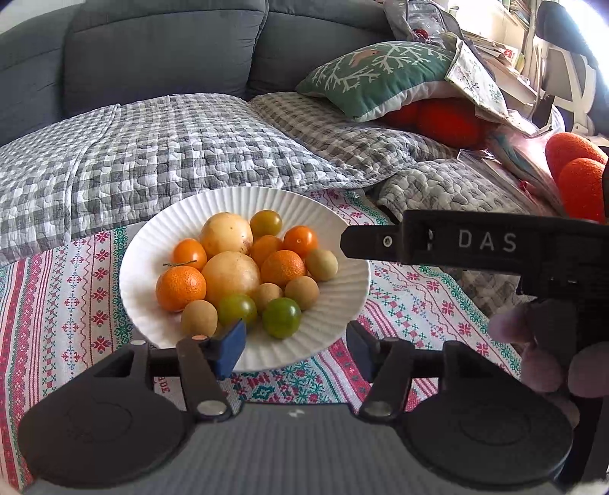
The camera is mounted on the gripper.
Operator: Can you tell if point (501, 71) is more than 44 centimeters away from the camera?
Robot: yep
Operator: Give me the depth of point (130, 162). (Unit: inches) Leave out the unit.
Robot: 11.9
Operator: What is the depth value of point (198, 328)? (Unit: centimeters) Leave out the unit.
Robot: 17.3
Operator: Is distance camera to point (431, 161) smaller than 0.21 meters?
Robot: nope
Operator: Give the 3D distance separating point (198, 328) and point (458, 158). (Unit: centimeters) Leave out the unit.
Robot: 46.0
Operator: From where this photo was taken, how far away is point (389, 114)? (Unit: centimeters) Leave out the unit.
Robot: 46.6
